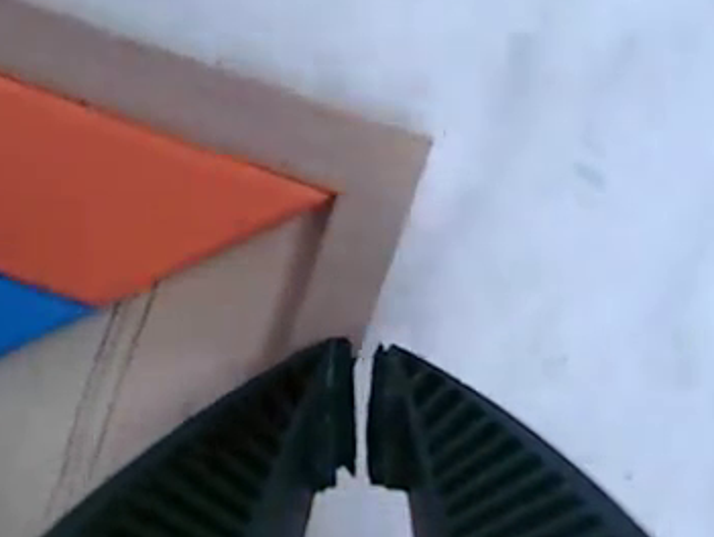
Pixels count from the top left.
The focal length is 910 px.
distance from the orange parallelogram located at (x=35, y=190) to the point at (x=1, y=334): 0.02 m
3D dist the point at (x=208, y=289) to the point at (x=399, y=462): 0.04 m
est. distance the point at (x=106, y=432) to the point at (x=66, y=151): 0.04 m
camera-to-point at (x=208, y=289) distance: 0.14 m
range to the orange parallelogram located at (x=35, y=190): 0.13 m
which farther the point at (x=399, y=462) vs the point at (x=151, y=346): the point at (x=151, y=346)
